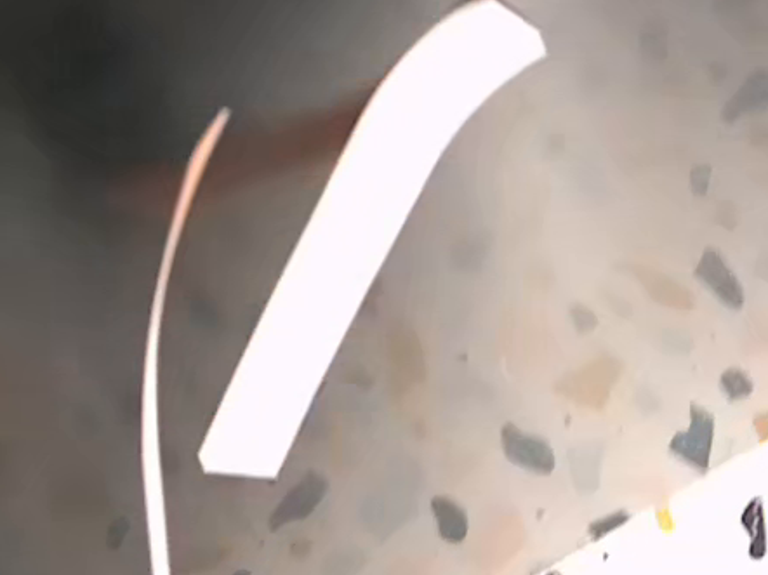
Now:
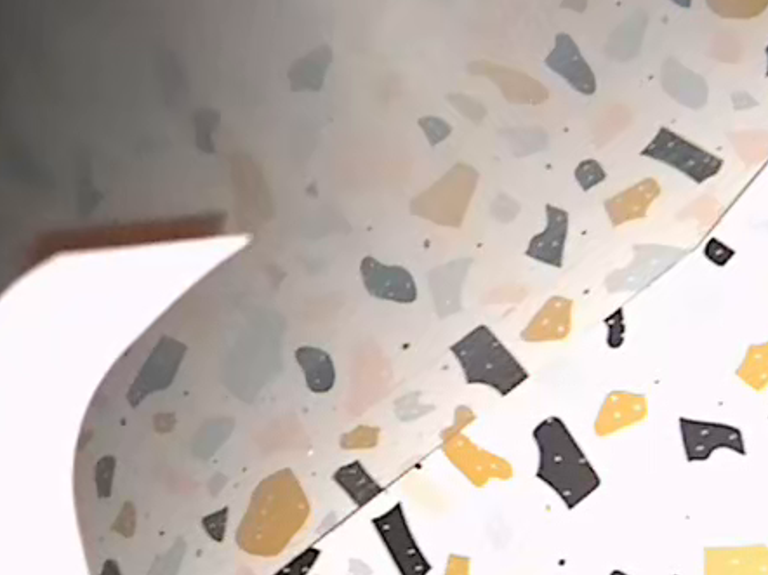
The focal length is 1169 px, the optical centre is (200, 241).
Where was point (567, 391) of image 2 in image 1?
out of view
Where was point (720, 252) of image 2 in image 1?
out of view
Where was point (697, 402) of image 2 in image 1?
out of view
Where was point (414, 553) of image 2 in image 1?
out of view
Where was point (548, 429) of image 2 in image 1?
out of view
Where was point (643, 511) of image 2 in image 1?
out of view
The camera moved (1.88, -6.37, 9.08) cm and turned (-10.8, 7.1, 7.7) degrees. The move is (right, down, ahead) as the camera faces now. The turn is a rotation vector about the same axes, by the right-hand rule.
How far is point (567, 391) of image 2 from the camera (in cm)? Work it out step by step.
In image 1: out of view, so can't triangulate
Depth ≈ 76.6 cm
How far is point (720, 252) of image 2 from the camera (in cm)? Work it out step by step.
In image 1: out of view, so can't triangulate
Depth ≈ 75.5 cm
